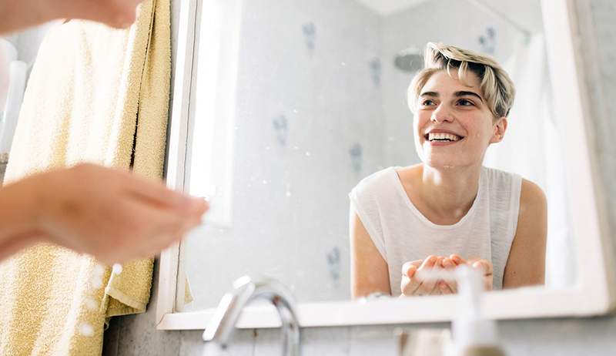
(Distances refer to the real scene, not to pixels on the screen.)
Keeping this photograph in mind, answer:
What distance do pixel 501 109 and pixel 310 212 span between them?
35 cm

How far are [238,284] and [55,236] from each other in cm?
27

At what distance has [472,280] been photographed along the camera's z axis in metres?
0.45

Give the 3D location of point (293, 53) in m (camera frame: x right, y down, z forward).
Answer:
(-0.03, -0.24, 1.06)

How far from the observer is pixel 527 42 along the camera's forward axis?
728mm

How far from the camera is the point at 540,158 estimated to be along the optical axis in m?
0.69

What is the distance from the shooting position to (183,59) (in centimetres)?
114

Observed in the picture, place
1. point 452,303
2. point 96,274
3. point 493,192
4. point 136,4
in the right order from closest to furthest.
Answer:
point 136,4
point 452,303
point 493,192
point 96,274

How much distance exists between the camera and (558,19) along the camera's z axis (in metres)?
0.65

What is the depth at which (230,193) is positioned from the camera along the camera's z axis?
3.36ft

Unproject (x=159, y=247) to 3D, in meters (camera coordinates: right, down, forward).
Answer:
(-0.11, 0.05, 0.39)

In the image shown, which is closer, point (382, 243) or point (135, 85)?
point (382, 243)

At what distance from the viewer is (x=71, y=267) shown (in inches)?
42.2

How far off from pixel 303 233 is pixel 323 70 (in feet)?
1.02

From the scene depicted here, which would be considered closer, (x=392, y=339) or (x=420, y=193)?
(x=392, y=339)

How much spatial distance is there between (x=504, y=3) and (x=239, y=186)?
1.81 feet

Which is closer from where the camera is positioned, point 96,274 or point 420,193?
point 420,193

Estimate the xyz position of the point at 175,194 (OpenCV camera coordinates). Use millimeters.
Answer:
(-95, 12, 386)

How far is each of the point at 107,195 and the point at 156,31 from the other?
91 cm

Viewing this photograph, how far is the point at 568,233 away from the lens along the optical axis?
61 cm

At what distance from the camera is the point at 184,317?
0.93 meters

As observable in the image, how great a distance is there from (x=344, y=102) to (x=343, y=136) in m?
0.07

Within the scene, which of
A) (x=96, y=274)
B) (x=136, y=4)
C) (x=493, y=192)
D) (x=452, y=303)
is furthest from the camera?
(x=96, y=274)
